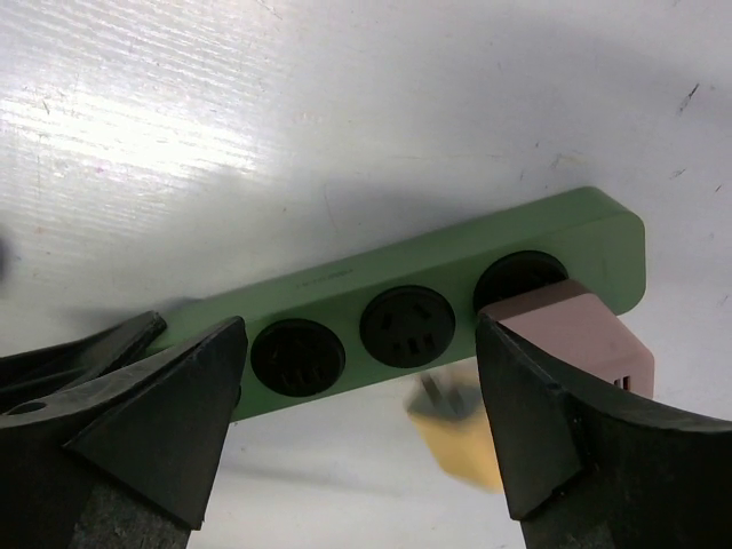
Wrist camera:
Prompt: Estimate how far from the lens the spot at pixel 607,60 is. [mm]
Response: Around 158mm.

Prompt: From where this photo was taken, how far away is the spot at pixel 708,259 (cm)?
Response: The spot at pixel 708,259 sits about 19.8cm away.

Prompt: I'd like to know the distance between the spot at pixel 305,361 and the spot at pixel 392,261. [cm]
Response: Approximately 5.3cm.

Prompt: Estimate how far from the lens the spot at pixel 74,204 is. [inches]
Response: 7.1in.

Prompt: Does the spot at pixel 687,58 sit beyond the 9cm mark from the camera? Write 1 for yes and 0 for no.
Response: 1

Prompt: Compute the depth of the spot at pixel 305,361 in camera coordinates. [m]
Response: About 0.180m from the camera.

